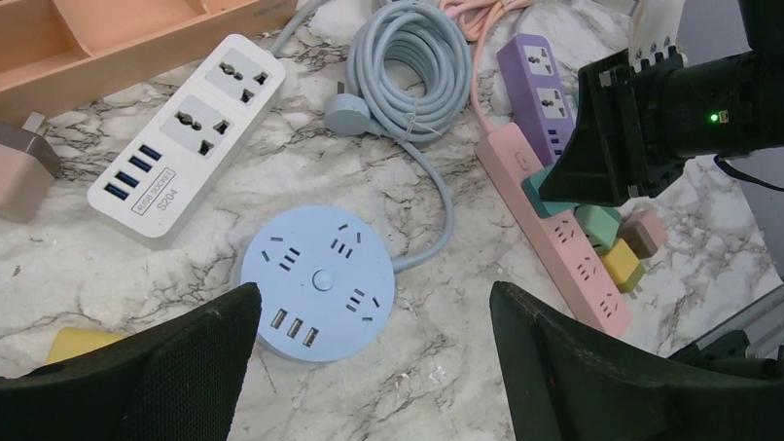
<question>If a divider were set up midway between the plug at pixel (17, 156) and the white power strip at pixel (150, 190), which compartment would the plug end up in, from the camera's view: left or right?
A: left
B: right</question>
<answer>A</answer>
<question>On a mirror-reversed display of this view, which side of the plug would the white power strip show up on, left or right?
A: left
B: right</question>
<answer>A</answer>
